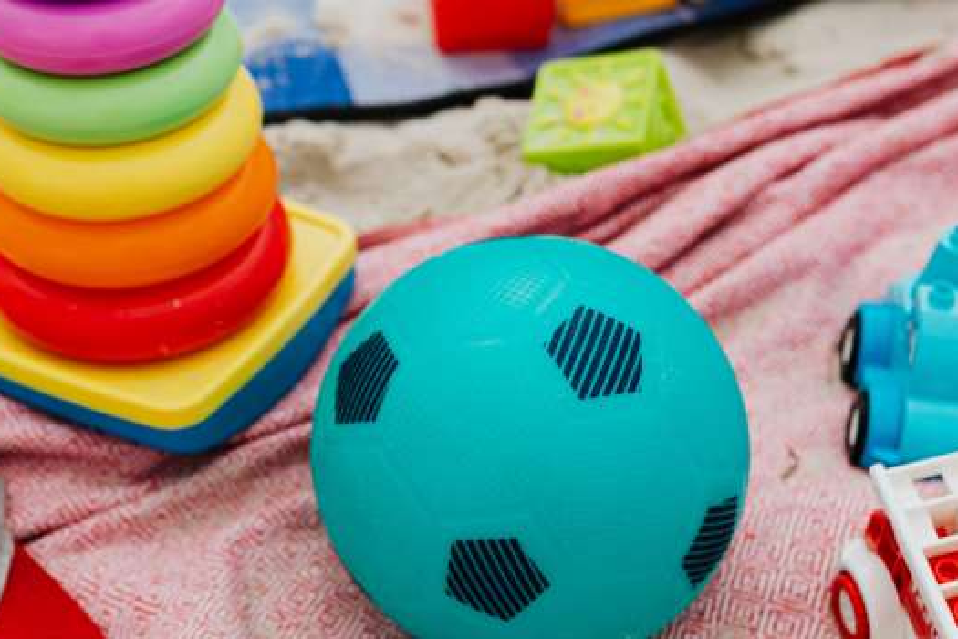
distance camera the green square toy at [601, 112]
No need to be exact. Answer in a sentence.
That's 97 cm.

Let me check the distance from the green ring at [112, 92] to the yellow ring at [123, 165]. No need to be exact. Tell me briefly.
3 cm or so.

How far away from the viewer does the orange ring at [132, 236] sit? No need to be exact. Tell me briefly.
Roughly 79 cm from the viewpoint.

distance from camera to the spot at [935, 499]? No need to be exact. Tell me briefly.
Roughly 68 cm from the viewpoint.

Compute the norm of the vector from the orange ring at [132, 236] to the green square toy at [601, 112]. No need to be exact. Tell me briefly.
Straight line: 26 cm.

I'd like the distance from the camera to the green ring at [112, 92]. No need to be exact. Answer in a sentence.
It's 76 cm away.

